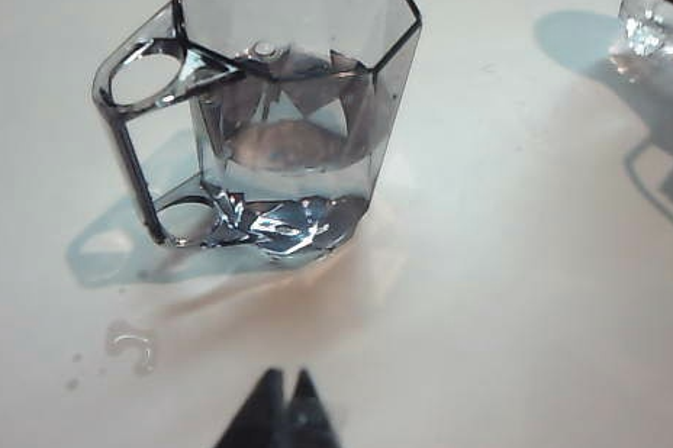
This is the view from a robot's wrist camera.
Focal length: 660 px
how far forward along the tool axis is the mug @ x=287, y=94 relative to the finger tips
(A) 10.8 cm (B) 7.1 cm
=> A
